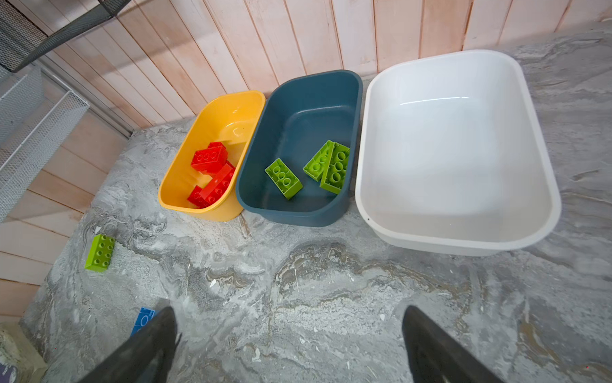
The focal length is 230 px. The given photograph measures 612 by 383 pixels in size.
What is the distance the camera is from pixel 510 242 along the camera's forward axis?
7.84 inches

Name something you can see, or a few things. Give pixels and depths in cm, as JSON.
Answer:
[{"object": "white tub", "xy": [433, 101], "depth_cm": 36.0}, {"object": "teal tub", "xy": [306, 112], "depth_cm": 44.5}]

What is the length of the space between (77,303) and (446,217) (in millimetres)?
668

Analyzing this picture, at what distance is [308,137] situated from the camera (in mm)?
420

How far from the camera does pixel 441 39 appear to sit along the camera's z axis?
1.333 feet

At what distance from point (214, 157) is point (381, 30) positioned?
36.3 centimetres

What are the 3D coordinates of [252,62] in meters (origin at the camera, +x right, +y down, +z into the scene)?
(-0.121, -0.268, 0.500)

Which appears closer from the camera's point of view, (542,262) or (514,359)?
(514,359)

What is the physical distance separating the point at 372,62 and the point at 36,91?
2.518 ft

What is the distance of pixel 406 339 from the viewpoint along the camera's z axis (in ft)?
0.32

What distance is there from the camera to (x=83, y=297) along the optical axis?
1.406ft

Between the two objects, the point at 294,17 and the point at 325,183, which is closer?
the point at 325,183

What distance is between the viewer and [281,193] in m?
0.38

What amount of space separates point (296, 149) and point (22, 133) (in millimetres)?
629

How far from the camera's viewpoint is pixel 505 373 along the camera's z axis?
0.698 feet

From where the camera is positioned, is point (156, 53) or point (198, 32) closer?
point (198, 32)

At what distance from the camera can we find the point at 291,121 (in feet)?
1.46

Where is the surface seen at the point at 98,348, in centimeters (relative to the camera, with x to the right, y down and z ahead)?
(-35.2, 24.8, 36.1)
